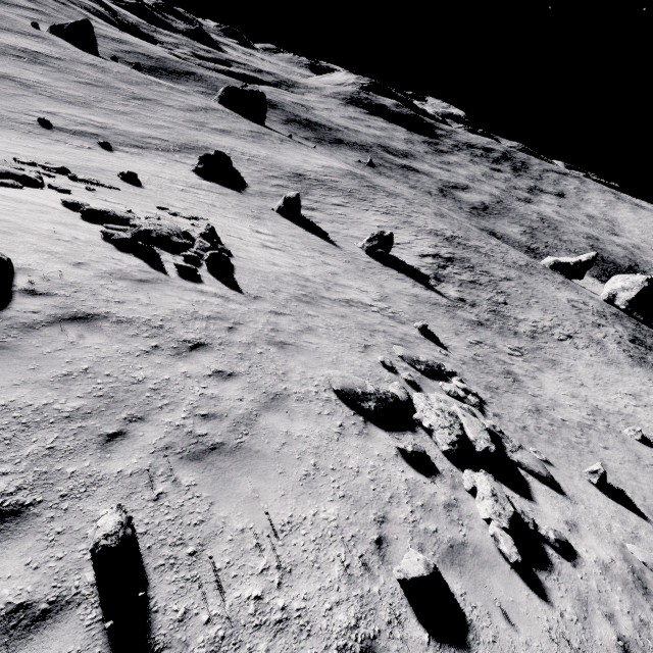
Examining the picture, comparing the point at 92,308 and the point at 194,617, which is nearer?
the point at 194,617

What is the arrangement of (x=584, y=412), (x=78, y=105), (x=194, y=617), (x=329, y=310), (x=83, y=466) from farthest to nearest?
1. (x=78, y=105)
2. (x=584, y=412)
3. (x=329, y=310)
4. (x=83, y=466)
5. (x=194, y=617)

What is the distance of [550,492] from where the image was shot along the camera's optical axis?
8.13m

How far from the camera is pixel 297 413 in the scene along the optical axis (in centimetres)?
657

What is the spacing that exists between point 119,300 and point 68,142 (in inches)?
1302

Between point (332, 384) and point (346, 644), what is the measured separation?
4.78 m

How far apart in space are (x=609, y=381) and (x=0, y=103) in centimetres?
5982

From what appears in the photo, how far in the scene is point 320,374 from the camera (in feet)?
27.5

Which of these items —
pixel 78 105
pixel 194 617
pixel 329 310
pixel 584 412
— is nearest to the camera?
pixel 194 617

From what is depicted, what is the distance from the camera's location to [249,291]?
11383 mm

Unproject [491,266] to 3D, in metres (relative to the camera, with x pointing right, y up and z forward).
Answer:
(19.00, 6.88, 37.66)

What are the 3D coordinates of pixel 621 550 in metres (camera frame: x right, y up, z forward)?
(6.47, -4.91, 7.16)

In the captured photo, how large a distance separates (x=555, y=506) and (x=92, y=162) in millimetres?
34381

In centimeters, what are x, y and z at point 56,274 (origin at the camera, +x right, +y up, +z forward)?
(-615, 117, 744)

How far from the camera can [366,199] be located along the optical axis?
146 ft

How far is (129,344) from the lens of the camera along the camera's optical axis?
6.35 metres

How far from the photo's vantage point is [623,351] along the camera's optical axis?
28906 millimetres

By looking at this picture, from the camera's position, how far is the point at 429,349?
47.4 feet

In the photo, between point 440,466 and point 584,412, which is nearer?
point 440,466

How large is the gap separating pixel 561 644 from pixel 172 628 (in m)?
5.24

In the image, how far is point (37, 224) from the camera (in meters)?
9.23

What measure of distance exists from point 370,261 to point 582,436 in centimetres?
1730

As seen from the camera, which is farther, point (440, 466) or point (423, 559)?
point (440, 466)
